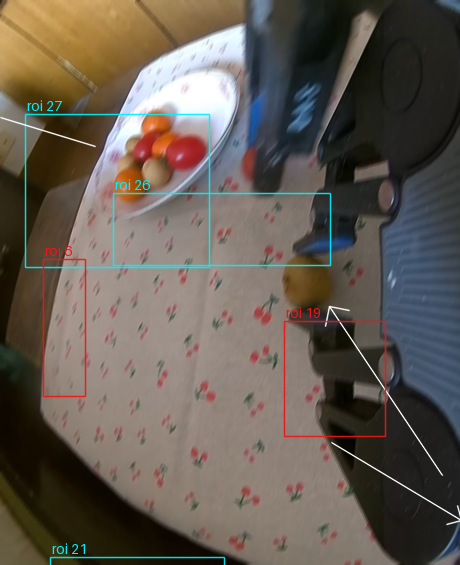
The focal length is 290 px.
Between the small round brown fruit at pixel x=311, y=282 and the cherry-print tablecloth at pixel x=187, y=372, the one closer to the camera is the small round brown fruit.
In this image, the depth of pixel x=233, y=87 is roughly 220 mm.
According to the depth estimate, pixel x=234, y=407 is 173 mm from the camera.
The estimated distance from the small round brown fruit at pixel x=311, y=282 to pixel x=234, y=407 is 92 mm.
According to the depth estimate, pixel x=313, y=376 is 157 mm from the camera.
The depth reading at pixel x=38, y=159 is 1055 mm.
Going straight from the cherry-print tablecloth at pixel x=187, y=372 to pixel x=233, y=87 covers 241 mm.
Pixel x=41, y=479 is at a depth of 198 mm.
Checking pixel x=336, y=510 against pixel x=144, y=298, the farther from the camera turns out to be pixel x=144, y=298.
